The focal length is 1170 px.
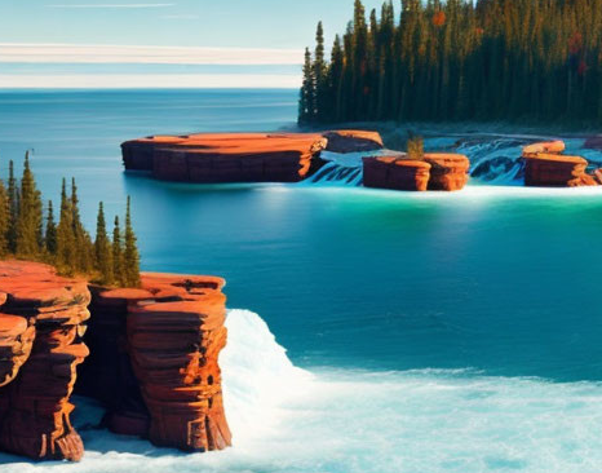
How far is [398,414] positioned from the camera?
150 feet

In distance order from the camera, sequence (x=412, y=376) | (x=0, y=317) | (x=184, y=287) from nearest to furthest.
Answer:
(x=0, y=317), (x=184, y=287), (x=412, y=376)

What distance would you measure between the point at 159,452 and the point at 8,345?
23.1 ft

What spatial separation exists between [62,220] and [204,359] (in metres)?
12.1

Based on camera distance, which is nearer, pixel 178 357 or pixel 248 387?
pixel 178 357

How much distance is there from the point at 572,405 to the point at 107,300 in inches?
768

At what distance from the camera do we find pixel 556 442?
4085 cm

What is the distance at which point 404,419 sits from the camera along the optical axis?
44943 millimetres

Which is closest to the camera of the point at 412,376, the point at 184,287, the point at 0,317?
the point at 0,317

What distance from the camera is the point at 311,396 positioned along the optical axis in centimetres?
4905

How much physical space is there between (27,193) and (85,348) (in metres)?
11.1

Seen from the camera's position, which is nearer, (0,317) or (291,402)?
(0,317)

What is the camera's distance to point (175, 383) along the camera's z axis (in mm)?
37909

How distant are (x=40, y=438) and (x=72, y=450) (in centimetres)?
108

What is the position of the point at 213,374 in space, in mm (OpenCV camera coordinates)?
(-2846, 4510, 38597)

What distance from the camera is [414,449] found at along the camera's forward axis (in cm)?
4056

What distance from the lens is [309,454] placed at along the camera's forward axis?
4010 centimetres

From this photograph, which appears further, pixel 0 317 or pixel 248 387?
pixel 248 387

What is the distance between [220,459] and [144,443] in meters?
2.57

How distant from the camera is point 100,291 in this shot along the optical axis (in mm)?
39884

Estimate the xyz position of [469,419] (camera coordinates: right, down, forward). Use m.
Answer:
(6.46, 7.01, 44.62)

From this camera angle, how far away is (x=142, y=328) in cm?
3731

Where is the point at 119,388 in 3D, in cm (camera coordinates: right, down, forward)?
(-614, 515, 4012)
